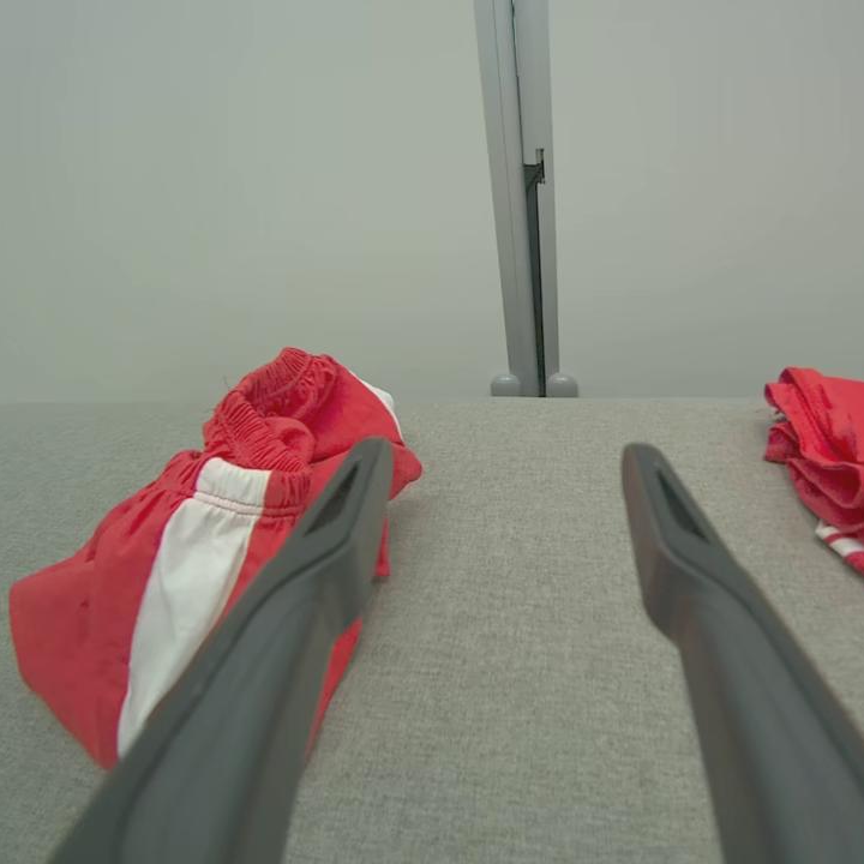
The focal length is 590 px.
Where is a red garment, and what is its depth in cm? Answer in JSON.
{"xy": [183, 544], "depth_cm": 18.8}
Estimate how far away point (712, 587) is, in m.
0.07
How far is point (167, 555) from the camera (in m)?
0.18
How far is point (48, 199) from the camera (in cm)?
70.7
